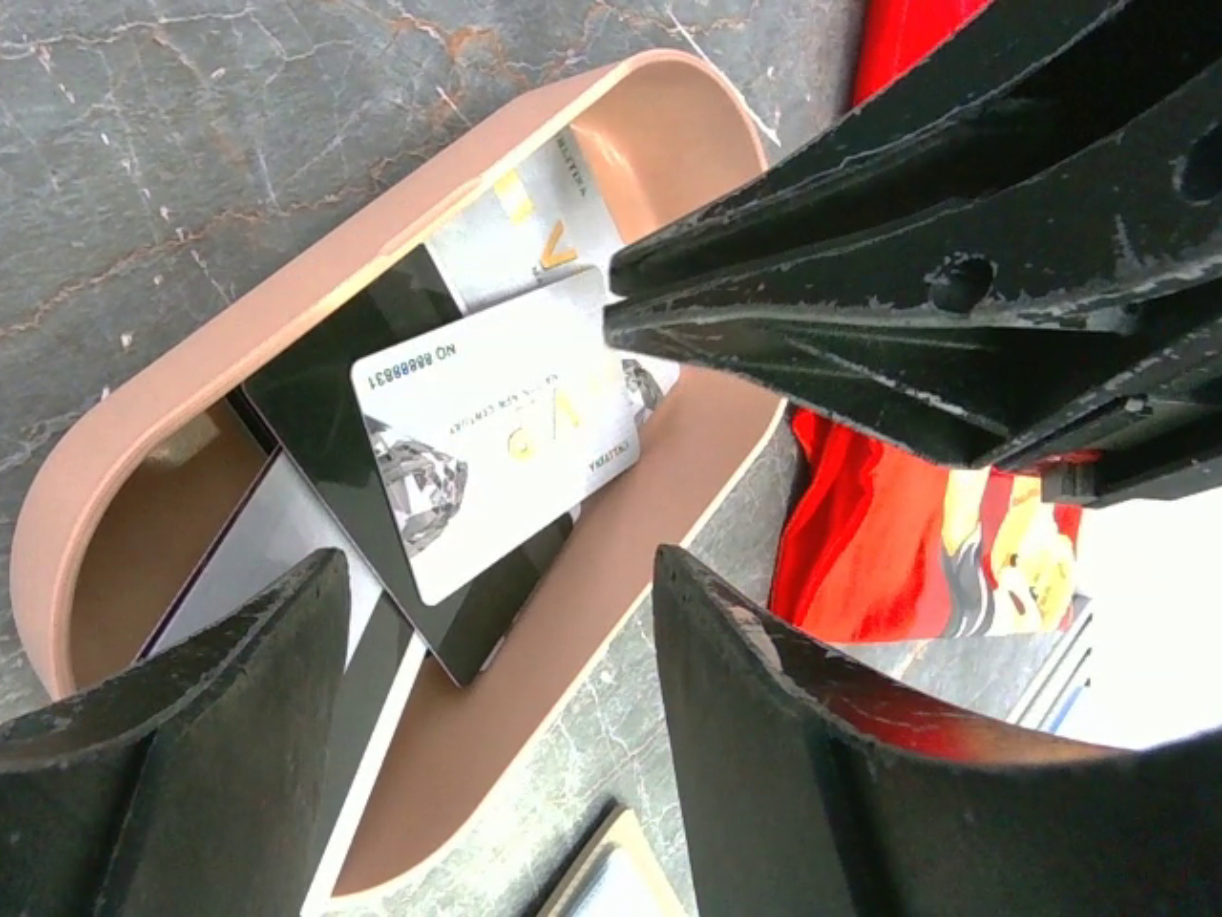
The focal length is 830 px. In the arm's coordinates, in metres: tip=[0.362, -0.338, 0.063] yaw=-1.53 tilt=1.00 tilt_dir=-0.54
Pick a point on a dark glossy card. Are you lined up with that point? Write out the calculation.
Dark glossy card: at (300, 392)
Where the gripper would land, going straight down: (412, 542)
Error right in the picture: about -0.024 m
Error up in the picture: about 0.031 m
Picture right, in the arm's axes = (cos(yaw), sin(yaw)) = (cos(-1.53), sin(-1.53)) = (0.041, -0.999)
Picture up, in the arm's axes = (-sin(yaw), cos(yaw)) = (0.999, 0.041)
Move = error right * picture right + error up * picture up = -0.024 * (0.041, -0.999) + 0.031 * (0.999, 0.041) = (0.030, 0.025) m
Goal = tip + move = (0.362, -0.338) + (0.030, 0.025) = (0.392, -0.313) m
Distance to move = sqrt(0.030^2 + 0.025^2) = 0.039 m
Lined up (within 0.02 m)? 0.039 >= 0.02, so no
